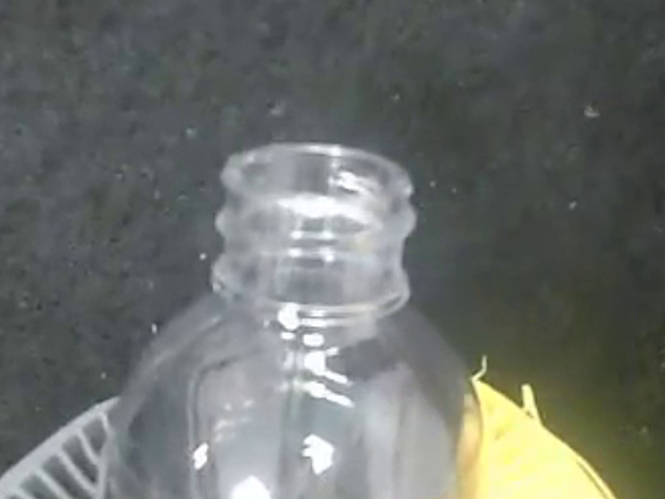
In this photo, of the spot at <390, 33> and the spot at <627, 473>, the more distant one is the spot at <627, 473>.
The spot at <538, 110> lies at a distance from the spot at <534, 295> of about 3 centimetres.
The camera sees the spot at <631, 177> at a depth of 13 centimetres.
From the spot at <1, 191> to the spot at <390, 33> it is 6 centimetres.
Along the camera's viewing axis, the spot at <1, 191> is 13 centimetres out.
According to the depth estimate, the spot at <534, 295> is 14 centimetres from the camera.
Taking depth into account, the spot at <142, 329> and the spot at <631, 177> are 7 centimetres apart.
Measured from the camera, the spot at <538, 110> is 13 centimetres away.
